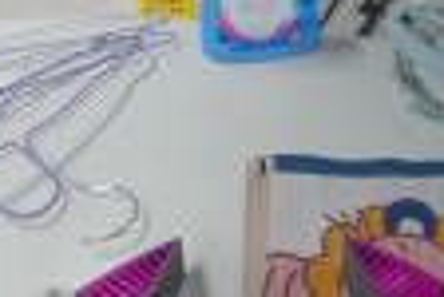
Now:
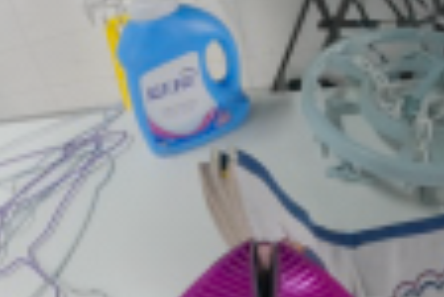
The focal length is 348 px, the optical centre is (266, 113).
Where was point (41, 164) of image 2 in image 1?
[62, 53]
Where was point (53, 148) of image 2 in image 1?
[80, 40]
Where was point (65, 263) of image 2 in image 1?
[75, 154]
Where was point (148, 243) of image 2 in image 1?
[200, 142]
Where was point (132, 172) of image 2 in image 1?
[181, 71]
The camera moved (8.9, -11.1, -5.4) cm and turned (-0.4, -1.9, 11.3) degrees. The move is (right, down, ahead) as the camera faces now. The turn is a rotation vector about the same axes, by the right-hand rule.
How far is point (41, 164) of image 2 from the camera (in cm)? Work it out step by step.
In image 1: (62, 53)
Lens distortion: too large to triangulate
Depth by eye ≈ 46.9 cm
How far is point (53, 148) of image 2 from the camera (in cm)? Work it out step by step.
In image 1: (80, 40)
Lens distortion: too large to triangulate
Depth by eye ≈ 49.5 cm
